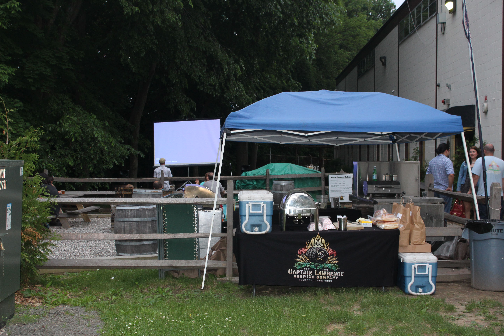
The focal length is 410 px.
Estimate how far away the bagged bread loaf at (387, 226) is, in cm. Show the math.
Edges: (376, 225), (398, 225)
True size ≈ 27.7 cm
Apparent size = 398 - 376 = 22 px
Depth = focal length × true size / apparent size = 410 × 27.7 / 22 = 516.2 cm
